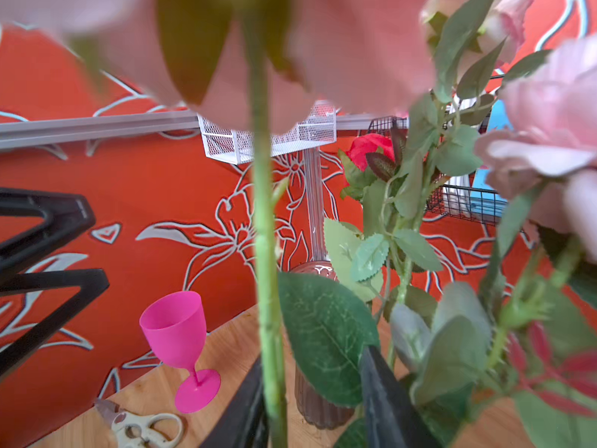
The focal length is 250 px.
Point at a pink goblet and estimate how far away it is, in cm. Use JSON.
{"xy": [175, 310], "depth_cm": 41.7}
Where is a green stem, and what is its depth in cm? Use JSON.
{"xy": [268, 298], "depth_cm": 6.6}
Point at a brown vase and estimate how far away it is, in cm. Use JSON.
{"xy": [318, 418], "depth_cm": 36.8}
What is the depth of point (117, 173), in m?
0.442
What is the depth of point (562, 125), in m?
0.068
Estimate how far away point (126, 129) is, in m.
0.422
